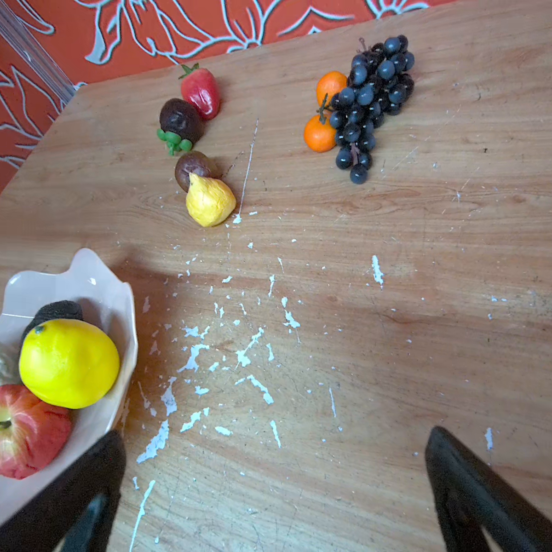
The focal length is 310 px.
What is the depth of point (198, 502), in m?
0.243
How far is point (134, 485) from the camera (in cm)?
26.5
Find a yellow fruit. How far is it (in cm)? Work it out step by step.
Location: (211, 202)
Edges: (186, 196), (233, 208)
Size in pixels = √((233 − 186)² + (208 − 196)²) = 49 px
Physical size ≈ 5.4 cm
Distance from the camera = focal length × physical size ÷ size in pixels = 310 × 5.4 ÷ 49 = 34.2 cm
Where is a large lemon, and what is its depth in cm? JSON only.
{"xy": [70, 363], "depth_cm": 25.4}
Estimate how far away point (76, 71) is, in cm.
71.8
